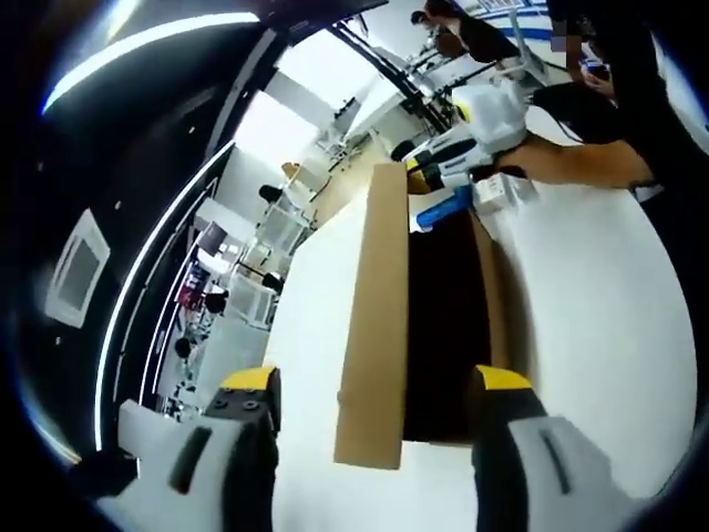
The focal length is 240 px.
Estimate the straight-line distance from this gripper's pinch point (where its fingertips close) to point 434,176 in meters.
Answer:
0.221

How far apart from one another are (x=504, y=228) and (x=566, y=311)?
6.90 inches

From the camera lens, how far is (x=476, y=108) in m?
0.170

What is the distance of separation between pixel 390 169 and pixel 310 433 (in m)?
0.560

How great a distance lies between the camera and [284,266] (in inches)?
146.25

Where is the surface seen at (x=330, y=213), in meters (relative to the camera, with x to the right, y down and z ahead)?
(-0.621, -0.869, 3.514)

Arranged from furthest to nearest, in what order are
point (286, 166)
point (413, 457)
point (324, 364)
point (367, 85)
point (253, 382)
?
point (286, 166)
point (367, 85)
point (324, 364)
point (413, 457)
point (253, 382)

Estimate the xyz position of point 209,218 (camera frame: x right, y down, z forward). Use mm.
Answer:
(-3825, -1200, 4491)

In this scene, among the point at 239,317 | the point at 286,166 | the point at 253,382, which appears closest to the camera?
the point at 253,382

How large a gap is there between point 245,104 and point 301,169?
206.5 centimetres

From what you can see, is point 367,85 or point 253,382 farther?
point 367,85

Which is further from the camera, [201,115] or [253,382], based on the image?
[201,115]

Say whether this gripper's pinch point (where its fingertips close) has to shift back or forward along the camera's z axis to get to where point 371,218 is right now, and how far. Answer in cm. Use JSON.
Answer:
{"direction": "forward", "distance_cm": 9.3}

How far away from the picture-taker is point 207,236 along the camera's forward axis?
2918 mm

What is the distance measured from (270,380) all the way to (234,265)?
3767mm

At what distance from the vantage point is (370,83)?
312.8 centimetres

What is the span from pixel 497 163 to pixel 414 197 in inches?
14.31

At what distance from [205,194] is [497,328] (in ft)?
20.396

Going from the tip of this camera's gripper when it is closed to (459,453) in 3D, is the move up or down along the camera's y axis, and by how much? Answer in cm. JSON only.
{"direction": "down", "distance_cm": 18.9}

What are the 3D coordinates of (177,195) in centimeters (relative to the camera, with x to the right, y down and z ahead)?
(-362.0, -138.3, 308.4)

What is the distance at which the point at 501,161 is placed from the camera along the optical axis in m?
0.219

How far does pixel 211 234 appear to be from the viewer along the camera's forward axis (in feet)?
9.753

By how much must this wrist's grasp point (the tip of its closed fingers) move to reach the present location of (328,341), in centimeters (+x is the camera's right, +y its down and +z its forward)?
(-10.4, 13.2, 43.7)

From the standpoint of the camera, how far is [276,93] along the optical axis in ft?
10.981

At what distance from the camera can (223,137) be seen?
3.705 metres

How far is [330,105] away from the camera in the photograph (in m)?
3.578

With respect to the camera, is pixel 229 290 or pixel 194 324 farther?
pixel 194 324
